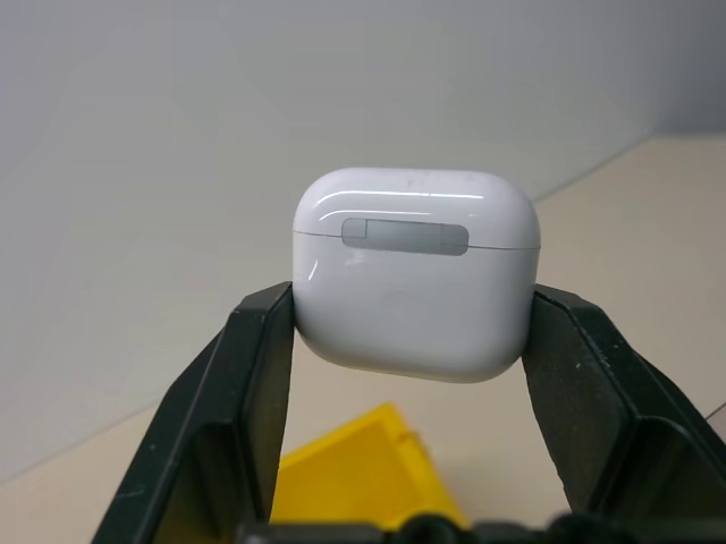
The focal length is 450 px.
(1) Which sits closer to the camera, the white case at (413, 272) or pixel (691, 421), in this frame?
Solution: pixel (691, 421)
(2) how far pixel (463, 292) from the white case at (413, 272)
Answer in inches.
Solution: 0.4 in
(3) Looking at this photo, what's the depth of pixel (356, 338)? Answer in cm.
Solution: 9.2 cm
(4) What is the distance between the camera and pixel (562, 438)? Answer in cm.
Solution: 7.5 cm
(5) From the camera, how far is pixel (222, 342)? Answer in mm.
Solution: 72 mm
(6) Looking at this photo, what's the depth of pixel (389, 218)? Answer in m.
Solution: 0.087 m
